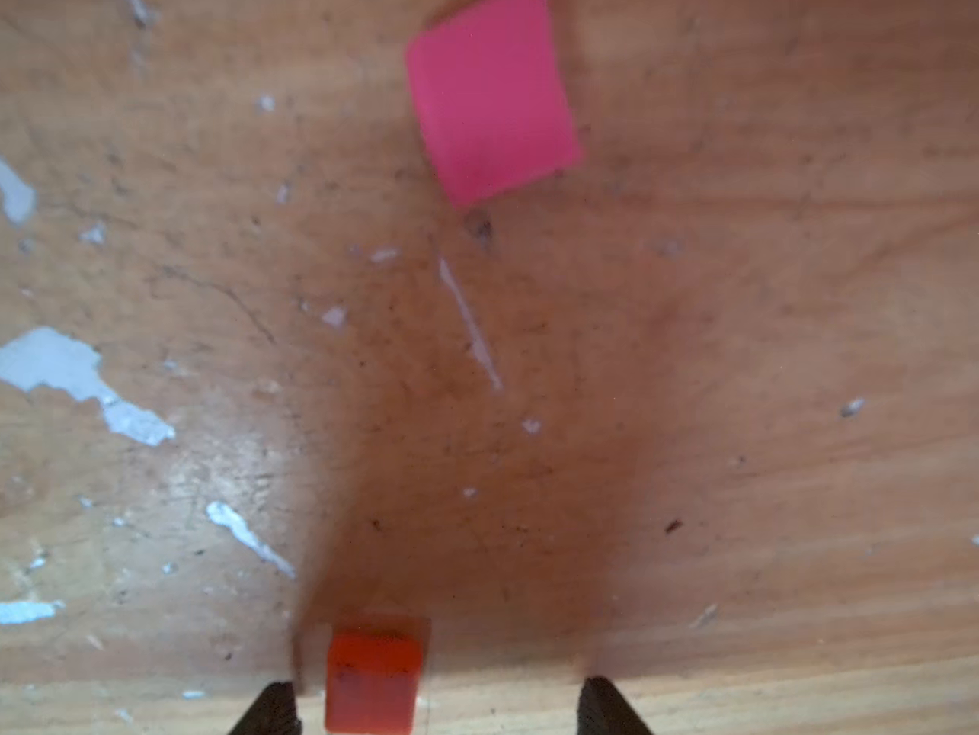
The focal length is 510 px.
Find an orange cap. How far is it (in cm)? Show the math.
Pixel: (373, 688)
Edges: (327, 680), (417, 686)
Size in pixels = sqrt((417 - 327)^2 + (686 - 680)^2) = 90 px
Real size: about 1.7 cm
Depth = focal length * real size / size in pixels = 510 * 1.7 / 90 = 9.6 cm
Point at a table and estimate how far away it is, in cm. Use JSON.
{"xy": [834, 525], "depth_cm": 9.3}
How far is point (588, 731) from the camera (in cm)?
9.0
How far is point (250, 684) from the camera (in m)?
0.10
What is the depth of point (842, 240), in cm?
7.5
